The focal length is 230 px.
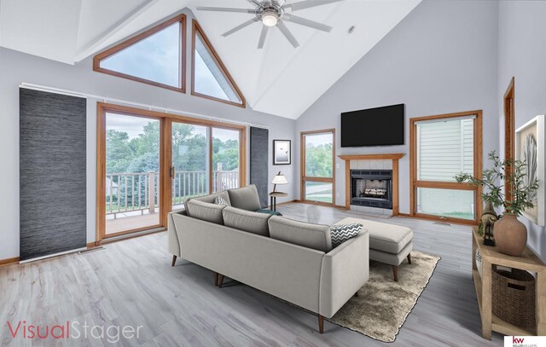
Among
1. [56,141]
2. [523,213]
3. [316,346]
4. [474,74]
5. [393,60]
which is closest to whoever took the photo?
[316,346]

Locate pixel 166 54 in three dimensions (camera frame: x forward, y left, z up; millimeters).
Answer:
(4262, 1928, 2153)

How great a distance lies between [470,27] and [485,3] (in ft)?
1.28

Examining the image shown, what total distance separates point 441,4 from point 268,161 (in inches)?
196

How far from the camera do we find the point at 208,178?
501 centimetres

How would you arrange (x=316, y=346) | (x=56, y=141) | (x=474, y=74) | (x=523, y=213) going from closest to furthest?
(x=316, y=346), (x=523, y=213), (x=56, y=141), (x=474, y=74)

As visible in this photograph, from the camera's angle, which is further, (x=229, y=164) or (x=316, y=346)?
(x=229, y=164)

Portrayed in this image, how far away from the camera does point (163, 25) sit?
4145 mm

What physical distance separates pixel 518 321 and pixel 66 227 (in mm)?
4754

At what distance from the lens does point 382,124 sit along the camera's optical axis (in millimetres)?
5535

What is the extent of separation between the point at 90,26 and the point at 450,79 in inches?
241

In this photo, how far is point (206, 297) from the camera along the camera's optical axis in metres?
2.16

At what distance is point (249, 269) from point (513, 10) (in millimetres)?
4324

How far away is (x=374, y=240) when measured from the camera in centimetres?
248

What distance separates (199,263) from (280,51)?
168 inches

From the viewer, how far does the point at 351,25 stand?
16.0 feet

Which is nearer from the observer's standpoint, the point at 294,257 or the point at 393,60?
the point at 294,257

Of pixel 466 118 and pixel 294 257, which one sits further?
pixel 466 118

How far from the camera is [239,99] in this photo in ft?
18.3

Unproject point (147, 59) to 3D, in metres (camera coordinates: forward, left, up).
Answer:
(4.01, 2.15, 1.95)

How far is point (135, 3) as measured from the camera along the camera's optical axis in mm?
3084

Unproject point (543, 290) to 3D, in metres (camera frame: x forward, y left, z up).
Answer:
(1.44, -1.66, -0.72)

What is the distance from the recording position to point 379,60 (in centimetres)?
559
